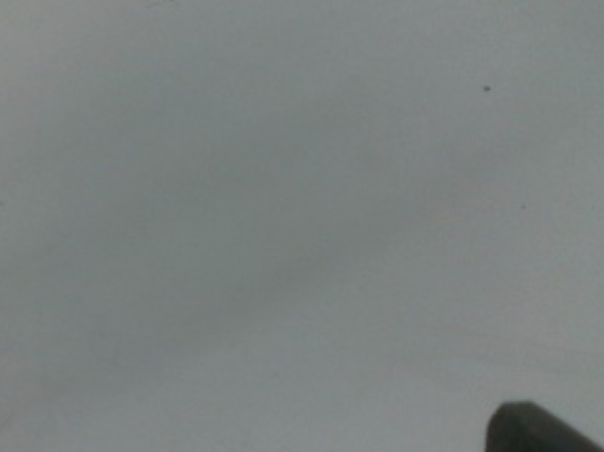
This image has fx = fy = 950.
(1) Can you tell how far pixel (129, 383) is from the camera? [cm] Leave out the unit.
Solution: 34.1
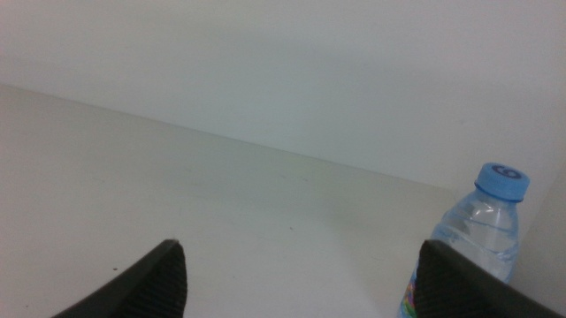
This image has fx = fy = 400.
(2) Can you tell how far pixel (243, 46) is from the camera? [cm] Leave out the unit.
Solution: 60.5
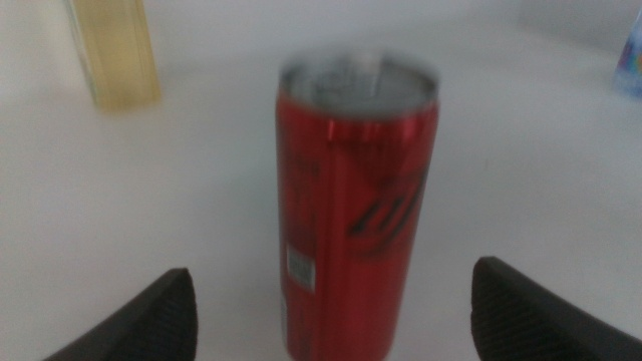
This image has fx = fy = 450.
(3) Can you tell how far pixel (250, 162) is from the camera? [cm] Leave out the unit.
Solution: 39.2
